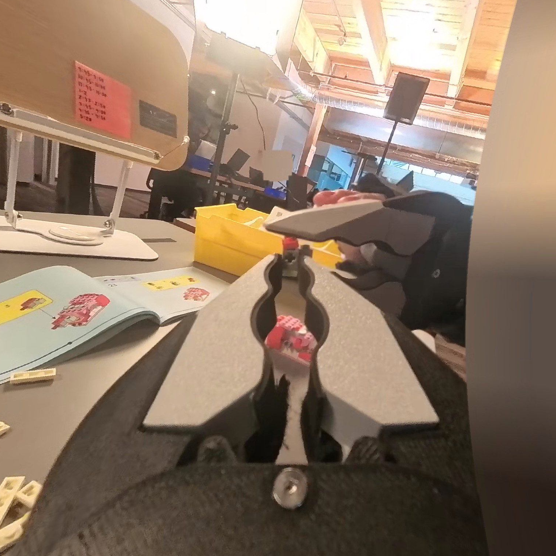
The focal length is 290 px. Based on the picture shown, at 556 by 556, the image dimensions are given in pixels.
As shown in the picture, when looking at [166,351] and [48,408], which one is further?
[48,408]

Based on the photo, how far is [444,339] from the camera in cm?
22.6

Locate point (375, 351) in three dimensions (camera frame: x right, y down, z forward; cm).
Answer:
(2.7, 2.1, 8.0)

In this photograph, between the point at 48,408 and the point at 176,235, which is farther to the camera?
the point at 176,235

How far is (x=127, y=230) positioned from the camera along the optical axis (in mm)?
652

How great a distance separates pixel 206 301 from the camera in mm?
424

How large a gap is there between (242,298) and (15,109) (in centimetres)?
45.1

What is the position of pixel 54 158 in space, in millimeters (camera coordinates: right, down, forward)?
(-2703, -1443, 3810)

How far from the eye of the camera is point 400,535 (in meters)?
0.043

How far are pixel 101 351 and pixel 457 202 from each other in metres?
0.298

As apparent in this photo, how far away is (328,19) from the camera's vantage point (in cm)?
464.0

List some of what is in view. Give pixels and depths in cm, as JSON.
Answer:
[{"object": "white stand", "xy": [57, 240], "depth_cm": 46.8}, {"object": "pink-and-red brick model", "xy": [291, 339], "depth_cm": 33.3}, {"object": "open instruction booklet", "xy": [38, 320], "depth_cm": 26.7}, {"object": "yellow bin", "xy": [232, 240], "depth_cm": 54.6}, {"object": "grey table", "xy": [71, 400], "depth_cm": 20.9}]

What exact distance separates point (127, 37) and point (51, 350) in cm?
49.7

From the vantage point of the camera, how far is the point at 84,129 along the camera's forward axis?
0.435 meters

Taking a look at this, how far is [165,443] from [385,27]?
5874 millimetres

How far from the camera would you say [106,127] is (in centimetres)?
47.4

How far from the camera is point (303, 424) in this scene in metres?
0.243

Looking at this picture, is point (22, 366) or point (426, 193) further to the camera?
point (22, 366)
